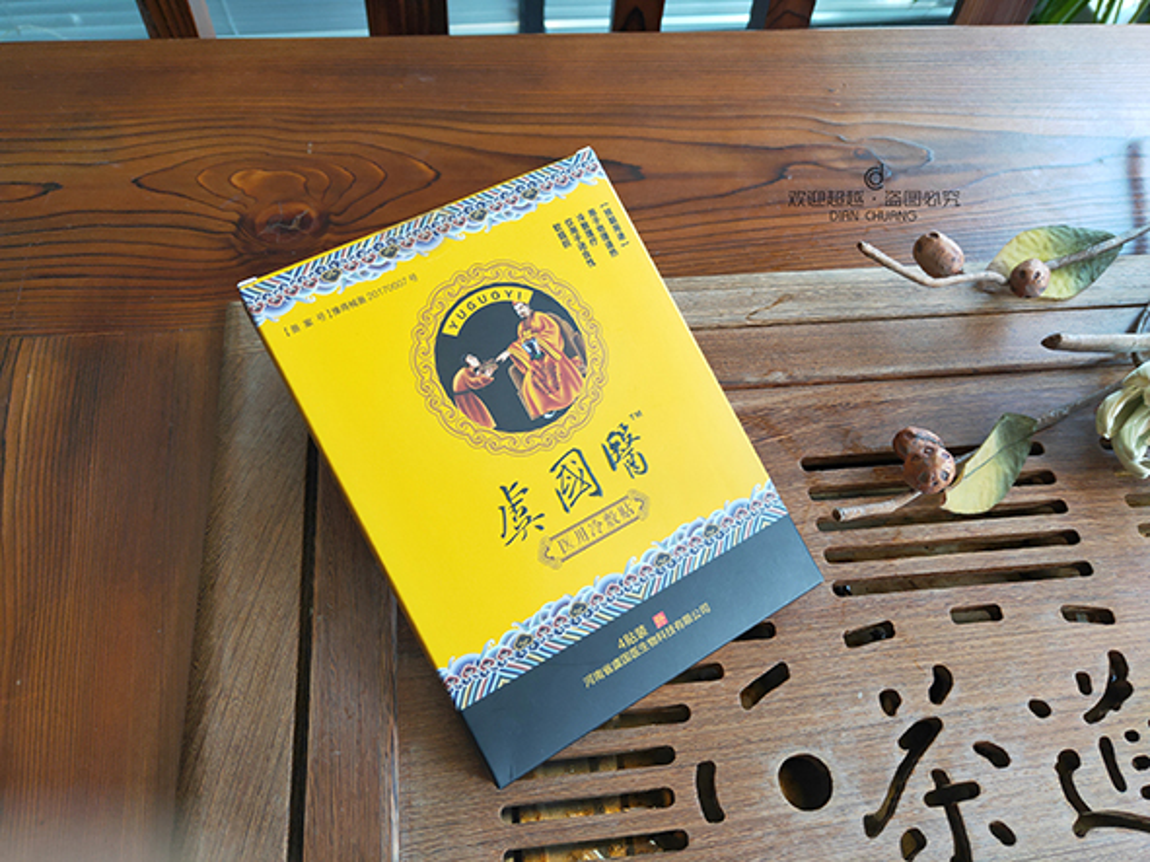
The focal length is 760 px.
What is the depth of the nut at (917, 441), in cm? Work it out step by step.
Edge pixels: (893, 449), (937, 435)
Real span: about 1.9 cm
Apparent span = sqrt((937 - 893)^2 + (449 - 435)^2) = 46 px
Distance = focal length * real span / apparent span = 760 * 1.9 / 46 = 31.4 cm
